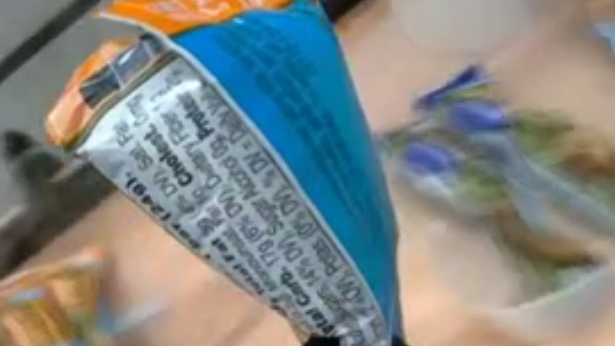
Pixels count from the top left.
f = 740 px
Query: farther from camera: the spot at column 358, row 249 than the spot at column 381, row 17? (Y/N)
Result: N
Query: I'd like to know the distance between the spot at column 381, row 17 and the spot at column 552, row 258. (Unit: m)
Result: about 0.193 m
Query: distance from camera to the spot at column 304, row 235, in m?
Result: about 0.090 m
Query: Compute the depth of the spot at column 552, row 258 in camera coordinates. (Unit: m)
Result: about 0.308 m
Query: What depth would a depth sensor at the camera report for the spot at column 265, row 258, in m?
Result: about 0.091 m
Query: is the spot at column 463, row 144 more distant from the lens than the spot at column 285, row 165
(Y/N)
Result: Y
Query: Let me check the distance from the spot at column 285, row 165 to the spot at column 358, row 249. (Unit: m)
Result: about 0.015 m
